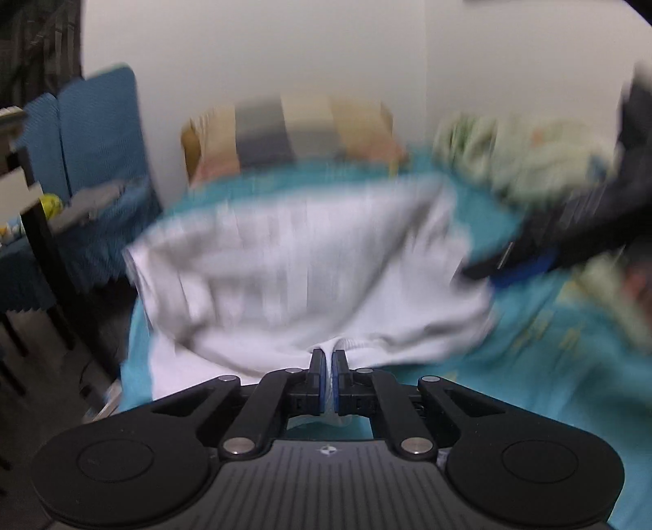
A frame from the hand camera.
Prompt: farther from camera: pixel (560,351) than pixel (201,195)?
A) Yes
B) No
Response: B) No

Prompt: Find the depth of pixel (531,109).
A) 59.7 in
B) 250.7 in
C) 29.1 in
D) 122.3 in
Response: C) 29.1 in

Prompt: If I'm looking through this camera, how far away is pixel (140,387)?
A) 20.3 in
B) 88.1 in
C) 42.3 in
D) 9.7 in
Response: D) 9.7 in

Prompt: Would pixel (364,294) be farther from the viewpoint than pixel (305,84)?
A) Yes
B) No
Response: B) No

